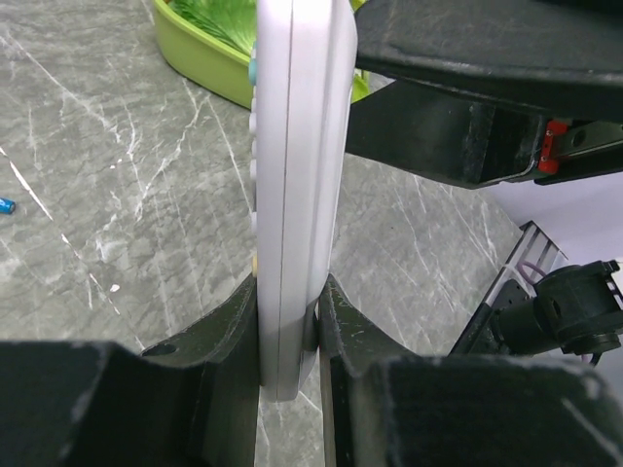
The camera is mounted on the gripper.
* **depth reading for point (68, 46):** 400 mm
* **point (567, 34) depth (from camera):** 83 mm
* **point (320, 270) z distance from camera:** 106 mm
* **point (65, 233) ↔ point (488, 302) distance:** 496 mm
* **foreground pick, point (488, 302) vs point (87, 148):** point (87, 148)
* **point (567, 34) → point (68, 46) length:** 472 mm
